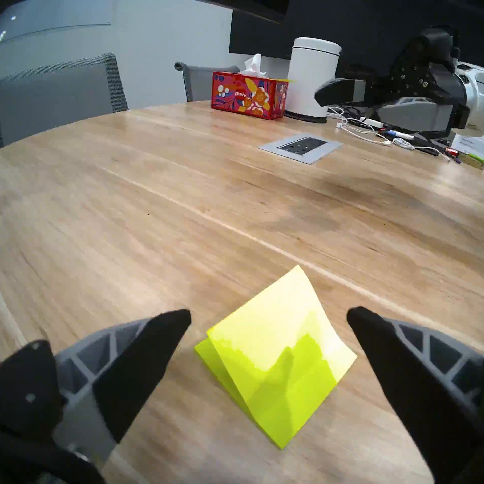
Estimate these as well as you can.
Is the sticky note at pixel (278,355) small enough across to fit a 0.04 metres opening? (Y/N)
N
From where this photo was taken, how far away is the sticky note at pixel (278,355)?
The camera is 13.4 centimetres from the sticky note at pixel (278,355).
